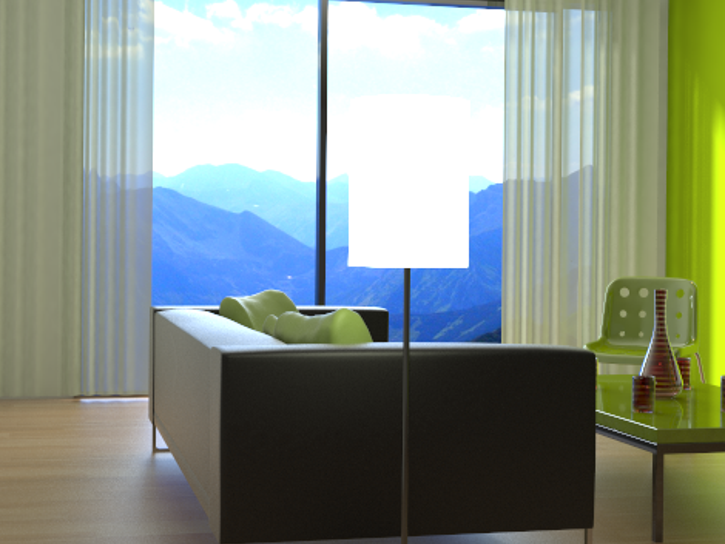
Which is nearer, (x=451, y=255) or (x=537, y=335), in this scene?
(x=451, y=255)

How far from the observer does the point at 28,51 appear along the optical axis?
25.3 feet

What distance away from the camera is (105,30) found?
7.78 m

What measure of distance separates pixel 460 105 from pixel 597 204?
5.46 metres

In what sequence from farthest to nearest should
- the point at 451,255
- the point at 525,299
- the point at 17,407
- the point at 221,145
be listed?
the point at 221,145
the point at 525,299
the point at 17,407
the point at 451,255

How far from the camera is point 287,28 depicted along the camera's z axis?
14392 millimetres

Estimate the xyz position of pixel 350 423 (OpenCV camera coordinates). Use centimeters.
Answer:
(-3, 38, 349)

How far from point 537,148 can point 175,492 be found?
4.16 metres

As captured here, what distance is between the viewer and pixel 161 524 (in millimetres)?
4385

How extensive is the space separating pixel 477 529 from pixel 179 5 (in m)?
11.3

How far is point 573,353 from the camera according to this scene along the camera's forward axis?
11.9ft

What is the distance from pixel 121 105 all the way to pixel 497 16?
733 cm

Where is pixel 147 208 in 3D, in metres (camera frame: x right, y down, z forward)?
(-1.23, -0.36, 7.84)

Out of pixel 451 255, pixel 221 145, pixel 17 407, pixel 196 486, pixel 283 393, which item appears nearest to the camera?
pixel 451 255

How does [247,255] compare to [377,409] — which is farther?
[247,255]

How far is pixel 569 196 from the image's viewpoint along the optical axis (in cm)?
842

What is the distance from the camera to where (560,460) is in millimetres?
3629

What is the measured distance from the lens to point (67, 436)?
6339mm

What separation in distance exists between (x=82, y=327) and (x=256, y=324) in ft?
8.50

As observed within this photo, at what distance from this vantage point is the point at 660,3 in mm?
8667

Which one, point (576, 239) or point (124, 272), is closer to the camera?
point (124, 272)

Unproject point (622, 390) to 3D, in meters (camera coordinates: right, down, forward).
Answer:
(1.00, 0.46, 5.25)

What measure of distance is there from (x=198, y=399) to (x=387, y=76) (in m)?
10.8
